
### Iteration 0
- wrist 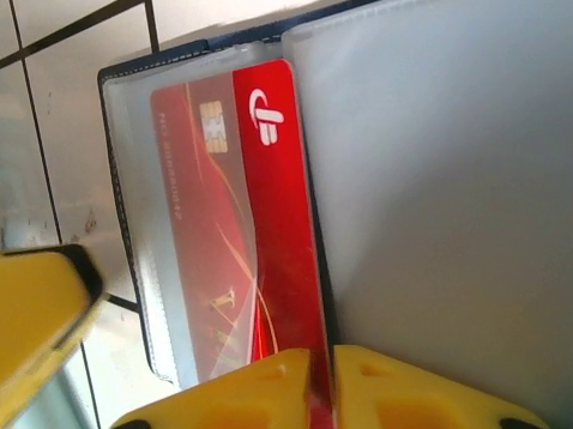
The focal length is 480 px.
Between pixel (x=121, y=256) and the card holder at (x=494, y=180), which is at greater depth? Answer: pixel (x=121, y=256)
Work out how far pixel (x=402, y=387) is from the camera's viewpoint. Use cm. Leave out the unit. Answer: 7.2
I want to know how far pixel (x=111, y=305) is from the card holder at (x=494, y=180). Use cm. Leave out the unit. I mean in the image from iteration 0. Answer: 16.8
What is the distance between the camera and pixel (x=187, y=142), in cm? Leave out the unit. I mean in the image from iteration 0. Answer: 10.7

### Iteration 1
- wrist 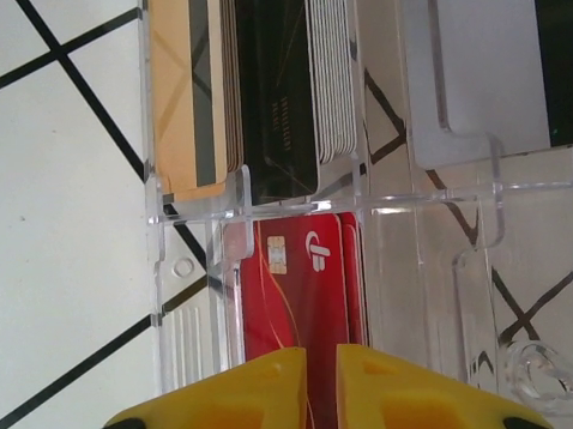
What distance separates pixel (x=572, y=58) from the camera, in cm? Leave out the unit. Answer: 9.6
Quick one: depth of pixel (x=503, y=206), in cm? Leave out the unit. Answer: 21.1
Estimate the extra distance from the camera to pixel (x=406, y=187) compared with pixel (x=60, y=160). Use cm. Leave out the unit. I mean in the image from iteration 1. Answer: 2.8
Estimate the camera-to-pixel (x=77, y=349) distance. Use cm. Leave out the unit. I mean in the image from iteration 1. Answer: 17.1
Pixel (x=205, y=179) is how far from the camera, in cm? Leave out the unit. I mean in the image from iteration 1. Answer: 13.2
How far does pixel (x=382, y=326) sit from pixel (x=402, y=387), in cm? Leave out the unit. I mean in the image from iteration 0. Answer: 1.2
